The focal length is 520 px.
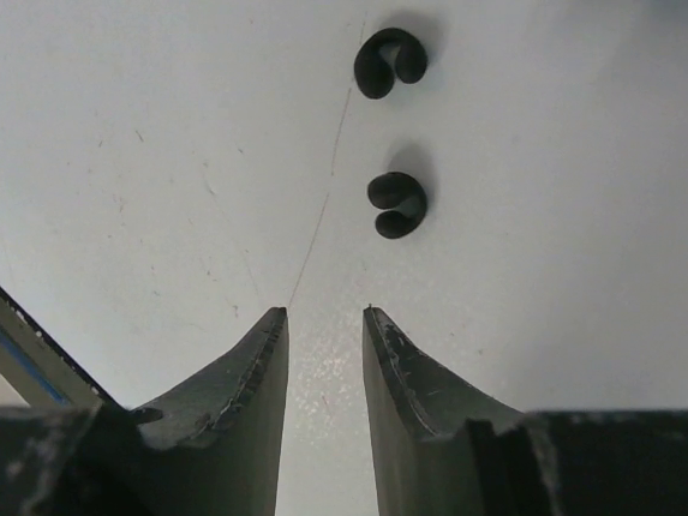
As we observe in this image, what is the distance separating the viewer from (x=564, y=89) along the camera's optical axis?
0.544 feet

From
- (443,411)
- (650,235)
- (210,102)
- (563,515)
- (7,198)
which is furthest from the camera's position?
(7,198)

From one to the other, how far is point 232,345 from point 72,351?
0.200 meters

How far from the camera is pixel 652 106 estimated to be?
0.156 m

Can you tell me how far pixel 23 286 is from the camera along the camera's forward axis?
0.428 metres

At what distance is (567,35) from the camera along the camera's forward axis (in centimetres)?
16.0

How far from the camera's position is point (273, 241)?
257 millimetres

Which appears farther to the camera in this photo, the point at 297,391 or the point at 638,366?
the point at 297,391

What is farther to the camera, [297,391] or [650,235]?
[297,391]

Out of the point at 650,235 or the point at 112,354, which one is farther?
the point at 112,354

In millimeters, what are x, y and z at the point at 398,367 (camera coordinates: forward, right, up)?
(96, 10, -20)

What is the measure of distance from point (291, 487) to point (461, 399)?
0.285m

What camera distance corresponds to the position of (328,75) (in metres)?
0.207

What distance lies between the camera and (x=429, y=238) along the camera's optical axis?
0.693 ft

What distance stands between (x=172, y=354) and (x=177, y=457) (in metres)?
0.322

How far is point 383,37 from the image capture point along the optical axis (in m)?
0.184

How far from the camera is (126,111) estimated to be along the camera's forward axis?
0.277 meters

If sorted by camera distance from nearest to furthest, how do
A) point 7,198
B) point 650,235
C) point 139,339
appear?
point 650,235, point 139,339, point 7,198

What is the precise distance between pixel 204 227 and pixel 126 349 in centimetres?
15.2

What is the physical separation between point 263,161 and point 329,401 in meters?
0.133

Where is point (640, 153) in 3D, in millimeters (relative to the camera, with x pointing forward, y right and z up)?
(162, 92, 33)

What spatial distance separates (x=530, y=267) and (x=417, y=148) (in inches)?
2.43

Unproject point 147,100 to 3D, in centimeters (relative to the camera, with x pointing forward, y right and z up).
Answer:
(26.5, -10.3, 8.3)
